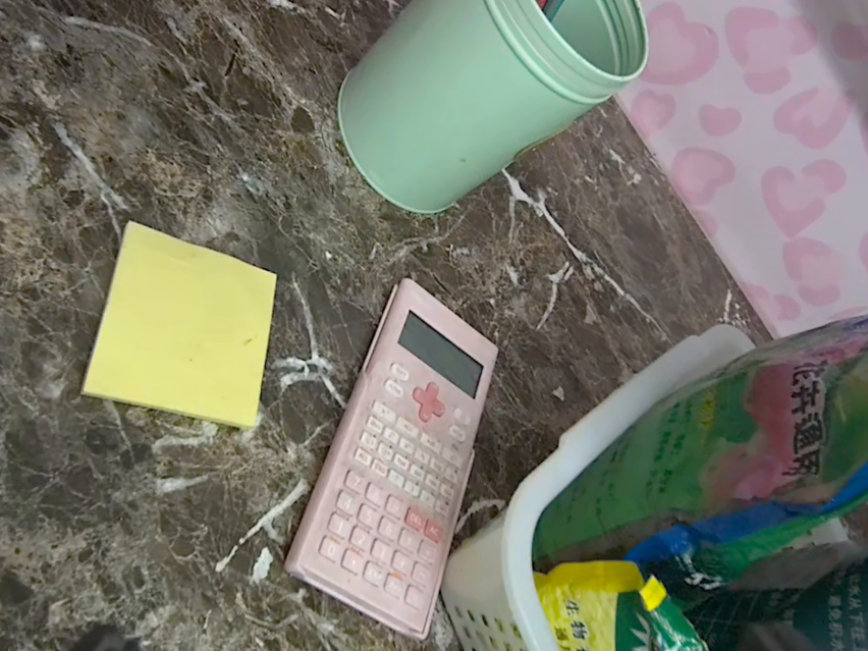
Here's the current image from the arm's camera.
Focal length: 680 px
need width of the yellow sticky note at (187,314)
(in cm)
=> 7.4 cm
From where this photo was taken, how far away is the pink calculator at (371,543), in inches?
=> 13.0 in
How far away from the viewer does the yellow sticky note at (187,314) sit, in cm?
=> 32.0 cm
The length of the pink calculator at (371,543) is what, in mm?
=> 158 mm
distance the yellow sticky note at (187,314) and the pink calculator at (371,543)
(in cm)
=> 13.5 cm
